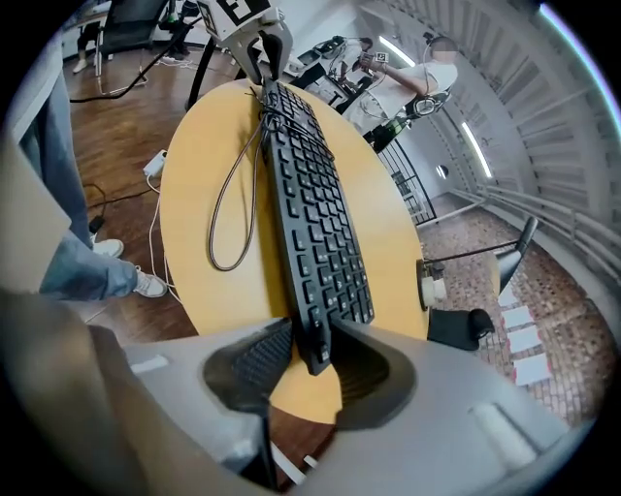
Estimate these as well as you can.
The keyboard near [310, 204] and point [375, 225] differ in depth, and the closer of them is the keyboard near [310, 204].
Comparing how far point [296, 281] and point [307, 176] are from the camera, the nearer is point [296, 281].
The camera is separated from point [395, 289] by 293 millimeters.
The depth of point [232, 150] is 127 millimeters.
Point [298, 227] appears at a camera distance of 128 millimeters.
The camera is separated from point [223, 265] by 98 millimeters.
